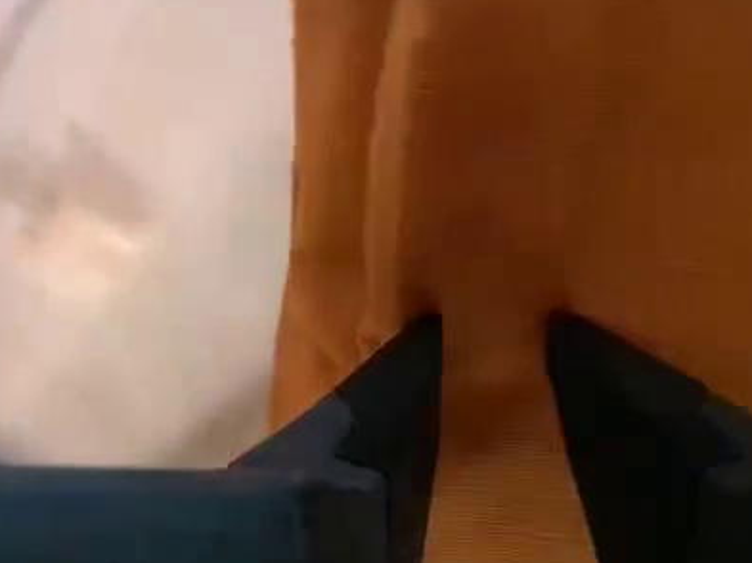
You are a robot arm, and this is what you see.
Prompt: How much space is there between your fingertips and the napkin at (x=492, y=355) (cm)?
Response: 0.3 centimeters

